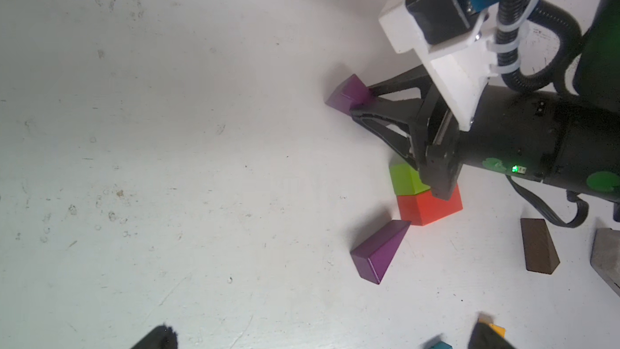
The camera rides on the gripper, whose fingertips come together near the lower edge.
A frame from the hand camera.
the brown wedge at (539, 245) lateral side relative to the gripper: Right.
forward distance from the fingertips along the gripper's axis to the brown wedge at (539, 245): 234mm.
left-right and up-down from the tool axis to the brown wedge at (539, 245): Right 276mm; down 161mm.
